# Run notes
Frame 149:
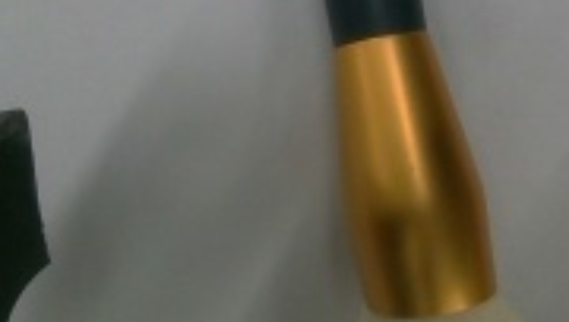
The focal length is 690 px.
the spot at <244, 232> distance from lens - 13.5 centimetres
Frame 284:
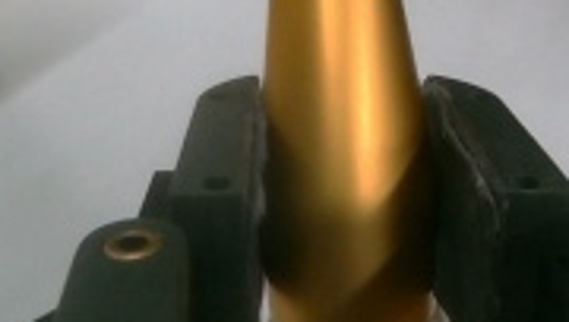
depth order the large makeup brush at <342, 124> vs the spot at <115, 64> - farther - the spot at <115, 64>
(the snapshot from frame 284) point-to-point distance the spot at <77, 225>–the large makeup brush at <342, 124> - 15.8 centimetres
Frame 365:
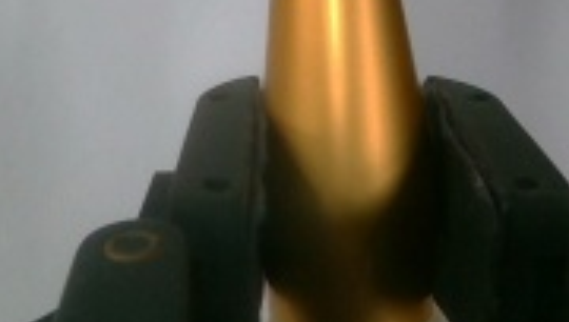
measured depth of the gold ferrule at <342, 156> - 7.3 centimetres
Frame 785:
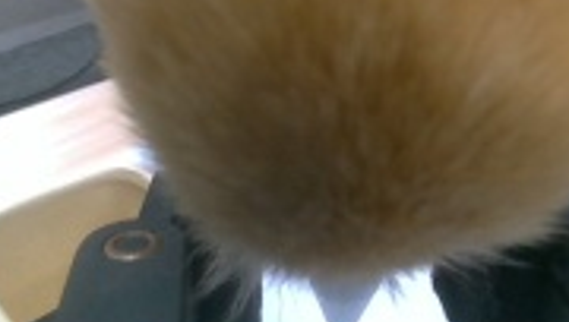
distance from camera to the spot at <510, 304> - 8.1 centimetres
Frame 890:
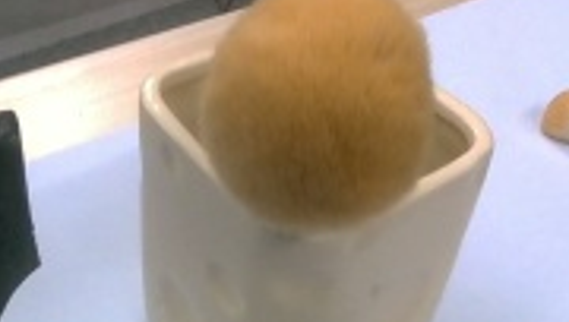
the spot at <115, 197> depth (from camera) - 31.3 centimetres
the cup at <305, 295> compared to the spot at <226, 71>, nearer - the spot at <226, 71>
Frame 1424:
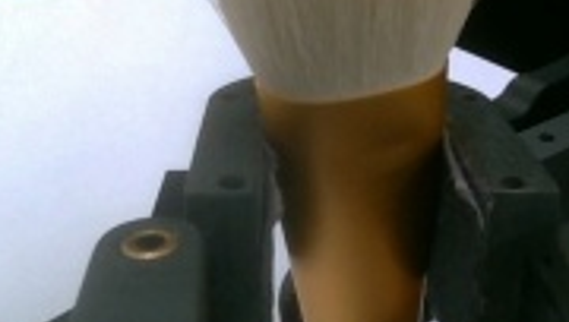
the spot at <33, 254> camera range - 26.5 centimetres
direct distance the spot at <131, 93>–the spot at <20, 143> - 7.2 centimetres
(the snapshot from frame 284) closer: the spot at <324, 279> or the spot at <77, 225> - the spot at <324, 279>
